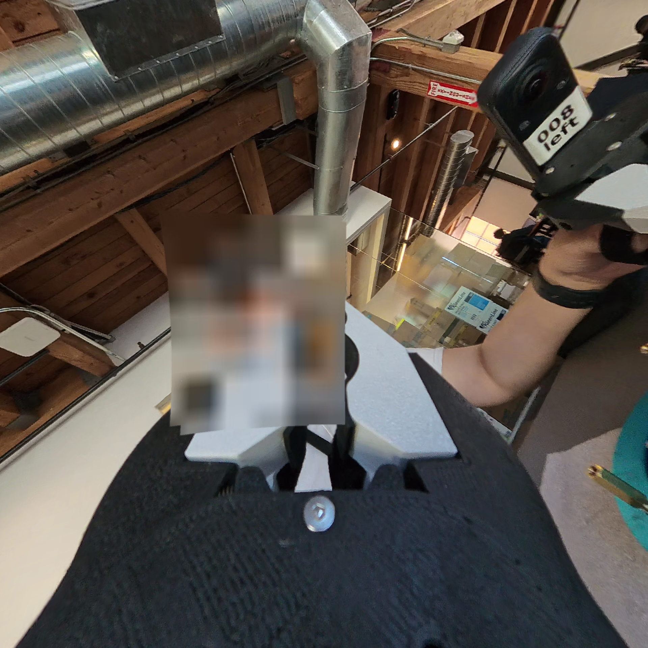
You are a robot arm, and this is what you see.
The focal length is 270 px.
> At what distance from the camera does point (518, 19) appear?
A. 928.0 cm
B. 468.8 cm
B.
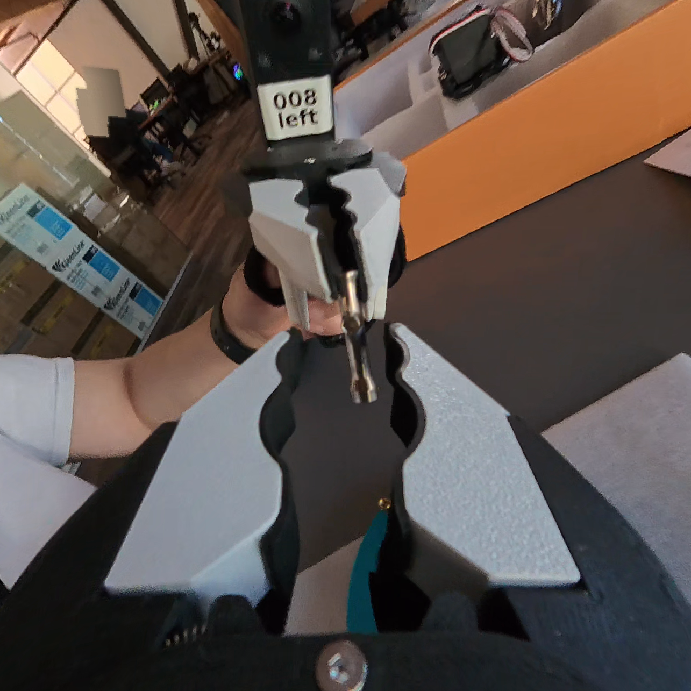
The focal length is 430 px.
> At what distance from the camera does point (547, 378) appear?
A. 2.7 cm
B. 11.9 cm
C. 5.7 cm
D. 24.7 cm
D.
